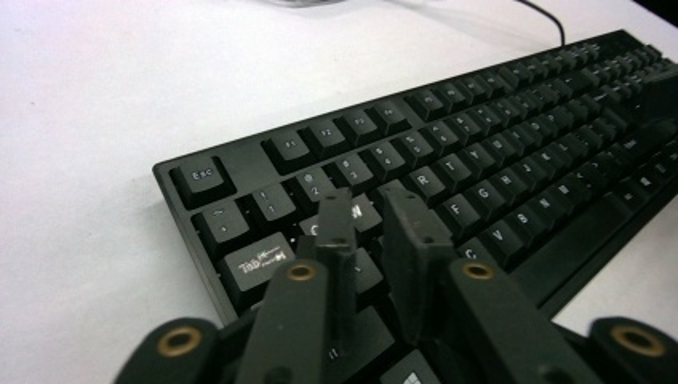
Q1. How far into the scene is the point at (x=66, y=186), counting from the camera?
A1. 5.4 in from the camera.

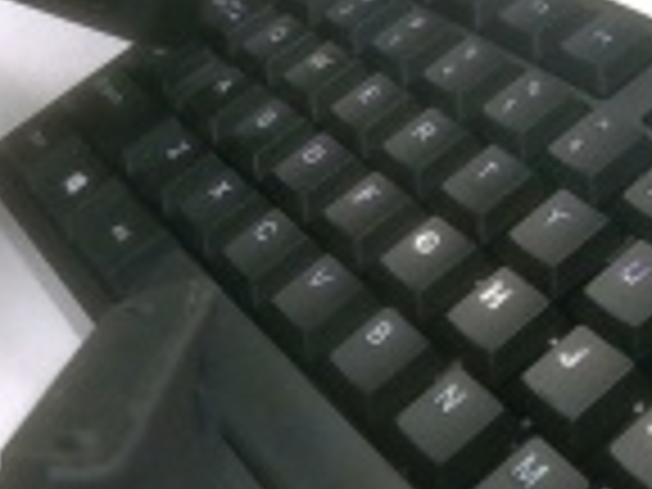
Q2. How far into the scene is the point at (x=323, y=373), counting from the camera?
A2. 6.8 in from the camera.

